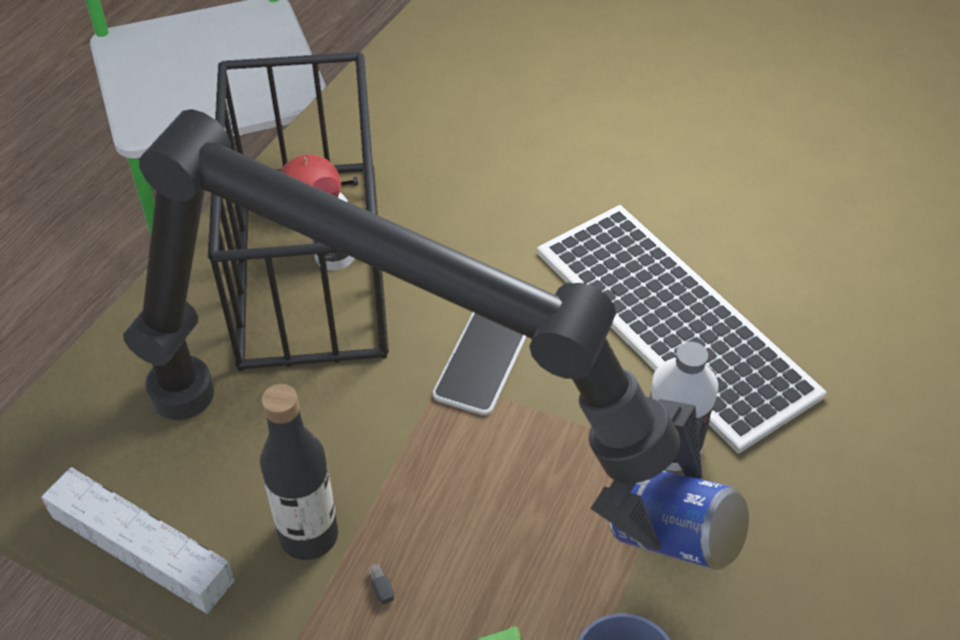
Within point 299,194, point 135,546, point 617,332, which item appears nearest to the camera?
point 299,194

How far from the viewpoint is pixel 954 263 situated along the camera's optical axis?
142.0 cm

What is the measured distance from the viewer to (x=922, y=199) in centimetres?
149.3

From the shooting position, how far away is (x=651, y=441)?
0.964 meters

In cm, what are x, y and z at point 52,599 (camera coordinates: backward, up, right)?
(-215.0, -51.8, -79.2)

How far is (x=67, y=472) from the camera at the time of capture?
46.18 inches

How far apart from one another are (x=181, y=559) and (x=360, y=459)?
0.216 metres

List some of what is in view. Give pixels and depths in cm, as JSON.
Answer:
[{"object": "bottle", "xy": [296, 479], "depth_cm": 104.7}, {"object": "can", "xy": [693, 519], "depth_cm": 100.7}]

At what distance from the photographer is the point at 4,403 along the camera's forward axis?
243.9 centimetres

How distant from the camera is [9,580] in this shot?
2175 millimetres

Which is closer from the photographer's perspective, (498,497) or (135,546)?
(135,546)

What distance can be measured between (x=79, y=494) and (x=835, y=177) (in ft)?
3.296

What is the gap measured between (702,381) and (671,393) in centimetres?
3.2

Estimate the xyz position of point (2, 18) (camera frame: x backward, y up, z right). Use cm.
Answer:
(-331.5, 86.2, -136.5)

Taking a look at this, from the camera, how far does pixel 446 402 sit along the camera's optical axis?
127.5cm

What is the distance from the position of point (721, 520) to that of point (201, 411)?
57.8 centimetres

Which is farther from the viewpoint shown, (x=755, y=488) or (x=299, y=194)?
(x=755, y=488)

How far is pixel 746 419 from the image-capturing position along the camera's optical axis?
1.247m
